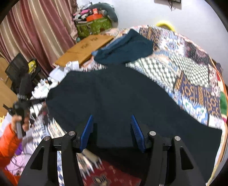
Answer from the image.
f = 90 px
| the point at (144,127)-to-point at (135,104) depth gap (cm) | 9.8 |
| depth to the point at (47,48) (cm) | 104.3 |
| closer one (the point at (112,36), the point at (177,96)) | point at (177,96) |
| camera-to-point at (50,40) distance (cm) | 102.4 |
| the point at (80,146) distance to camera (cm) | 6.1 |
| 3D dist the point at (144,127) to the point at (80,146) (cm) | 6.4 |
